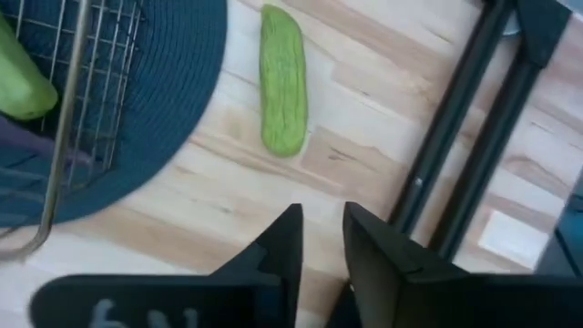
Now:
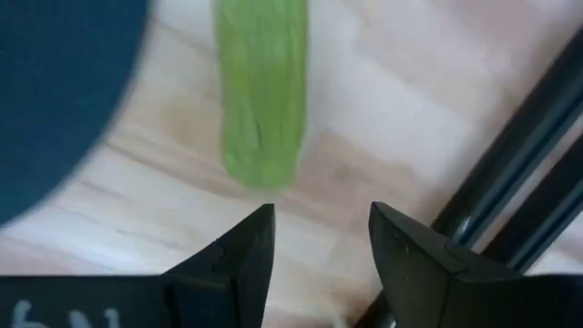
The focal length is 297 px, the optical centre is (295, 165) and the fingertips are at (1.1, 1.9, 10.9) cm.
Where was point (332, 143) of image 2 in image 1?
[325, 135]
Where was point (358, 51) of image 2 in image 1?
[335, 80]
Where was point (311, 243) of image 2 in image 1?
[317, 206]
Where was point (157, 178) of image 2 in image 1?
[219, 161]
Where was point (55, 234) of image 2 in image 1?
[152, 203]
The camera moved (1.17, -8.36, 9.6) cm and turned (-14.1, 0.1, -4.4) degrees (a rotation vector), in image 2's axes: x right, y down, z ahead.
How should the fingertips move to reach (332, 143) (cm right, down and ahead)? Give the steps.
In image 1: (325, 135)
Lens distortion: small
Corrected for the turn = (325, 135) rotated by (14.1, -0.1, 4.4) degrees = (331, 60)
Parallax in y = 60 − 143 = -83 px
Pixels from centre = 60 − 165 = -105 px
Depth = (focal length × move down − pixels from centre × move ahead) ÷ parallax = (297 × (-8.36) − (-105) × 9.6) ÷ (-83) = (-2482.92 − (-1008)) ÷ (-83) = -1474.92 ÷ (-83) = 17.8 cm
Right of the camera = (x − centre x) × depth ÷ focal length = (332 − 295) × 17.8 ÷ 297 = 2.2 cm
Down from the camera = (y − centre y) × depth ÷ focal length = (143 − 165) × 17.8 ÷ 297 = -1.3 cm
From the fingertips = (right, down, depth) − fingertips = (2.2, -1.3, 17.8) − (1.1, 1.9, 10.9) = (1.1, -3.2, 6.9) cm
Would the fingertips close on that exact spot? no
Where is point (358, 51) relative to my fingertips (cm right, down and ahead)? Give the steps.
In image 1: (335, 80)
Lens distortion: small
Corrected for the turn = (335, 80) rotated by (14.1, -0.1, 4.4) degrees = (349, -3)
Parallax in y = -3 − 51 = -54 px
Pixels from centre = -3 − 165 = -168 px
Depth = (focal length × move down − pixels from centre × move ahead) ÷ parallax = (297 × (-8.36) − (-168) × 9.6) ÷ (-54) = (-2482.92 − (-1612.8)) ÷ (-54) = -870.12 ÷ (-54) = 16.1 cm
Right of the camera = (x − centre x) × depth ÷ focal length = (358 − 295) × 16.1 ÷ 297 = 3.4 cm
Down from the camera = (y − centre y) × depth ÷ focal length = (51 − 165) × 16.1 ÷ 297 = -6.2 cm
From the fingertips = (right, down, depth) − fingertips = (3.4, -6.2, 16.1) − (1.1, 1.9, 10.9) = (2.3, -8.1, 5.2) cm
Would the fingertips close on that exact spot? no
